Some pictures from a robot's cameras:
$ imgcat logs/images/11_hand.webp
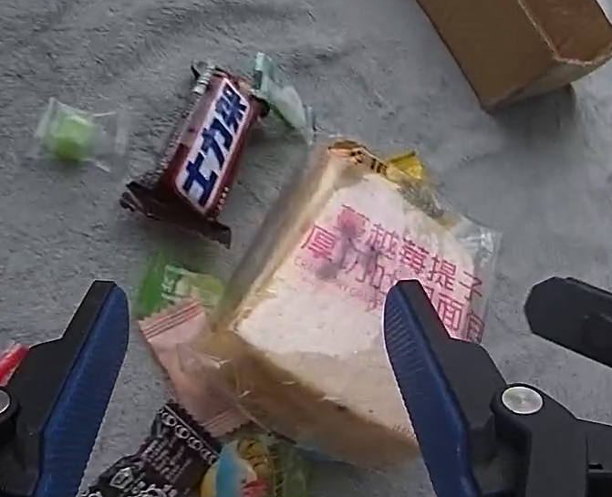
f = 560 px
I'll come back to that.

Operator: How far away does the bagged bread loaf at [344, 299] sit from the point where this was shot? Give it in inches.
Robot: 7.1
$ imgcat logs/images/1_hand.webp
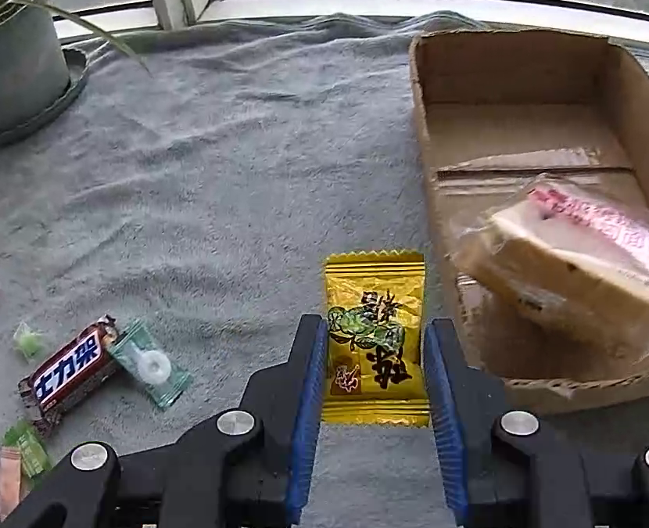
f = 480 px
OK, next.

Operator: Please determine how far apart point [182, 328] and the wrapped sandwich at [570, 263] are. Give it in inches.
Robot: 7.9
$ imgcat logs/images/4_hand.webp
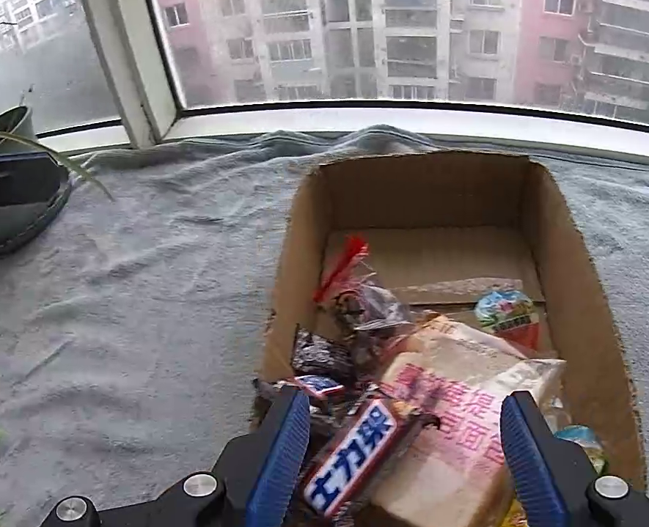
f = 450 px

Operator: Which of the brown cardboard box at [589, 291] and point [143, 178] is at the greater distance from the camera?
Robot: point [143, 178]
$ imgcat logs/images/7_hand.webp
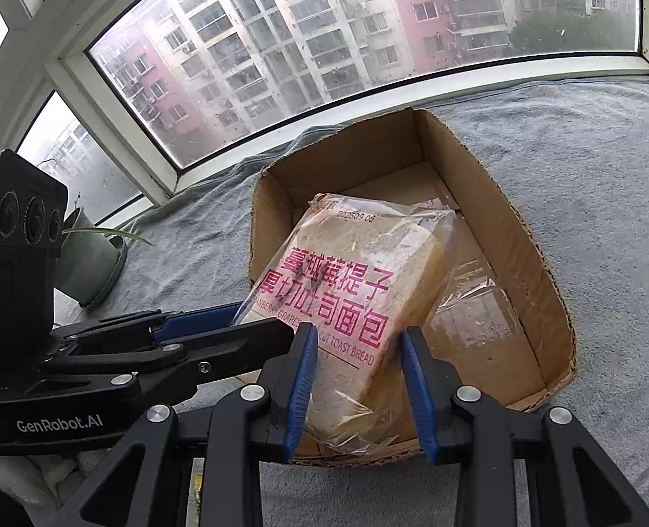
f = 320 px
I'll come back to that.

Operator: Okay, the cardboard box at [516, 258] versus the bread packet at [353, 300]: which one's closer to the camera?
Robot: bread packet
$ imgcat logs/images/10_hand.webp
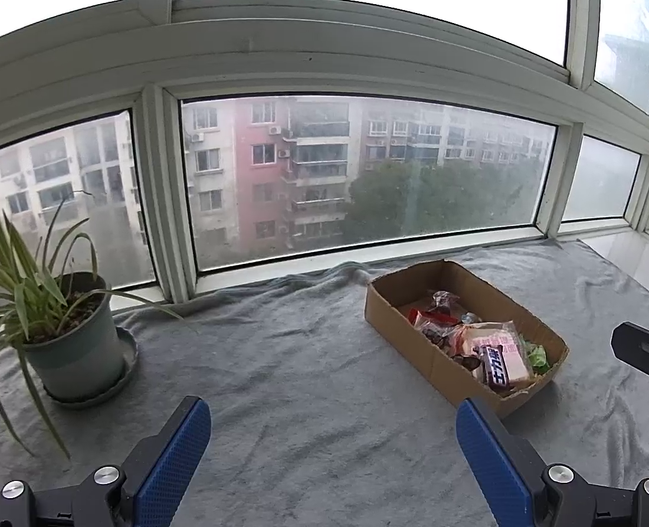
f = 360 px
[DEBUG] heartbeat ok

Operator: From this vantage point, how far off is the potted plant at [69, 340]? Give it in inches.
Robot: 11.9
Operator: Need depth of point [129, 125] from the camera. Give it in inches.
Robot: 16.6
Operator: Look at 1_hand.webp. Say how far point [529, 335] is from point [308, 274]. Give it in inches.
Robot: 4.9
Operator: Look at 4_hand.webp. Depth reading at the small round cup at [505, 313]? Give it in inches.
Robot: 9.9
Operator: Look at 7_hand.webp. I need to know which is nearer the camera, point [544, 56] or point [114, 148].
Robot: point [544, 56]
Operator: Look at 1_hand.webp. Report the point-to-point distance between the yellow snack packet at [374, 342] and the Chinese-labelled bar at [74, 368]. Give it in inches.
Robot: 7.6
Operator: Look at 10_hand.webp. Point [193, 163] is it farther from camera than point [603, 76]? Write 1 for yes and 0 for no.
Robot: 0
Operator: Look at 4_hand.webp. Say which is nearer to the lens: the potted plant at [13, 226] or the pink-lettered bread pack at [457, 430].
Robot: pink-lettered bread pack
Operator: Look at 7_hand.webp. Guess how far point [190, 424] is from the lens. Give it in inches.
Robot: 2.7
